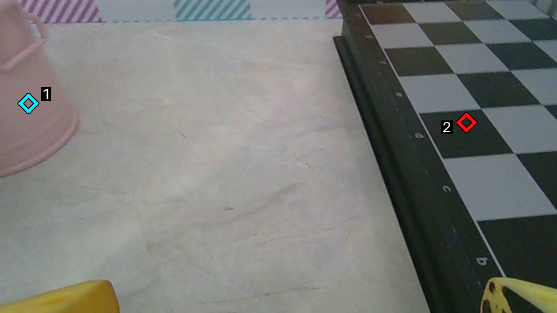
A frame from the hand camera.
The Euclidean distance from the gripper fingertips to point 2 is 16.9 centimeters.
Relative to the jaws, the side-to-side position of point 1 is 16.9 centimeters to the left.
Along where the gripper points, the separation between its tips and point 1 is 15.2 centimeters.
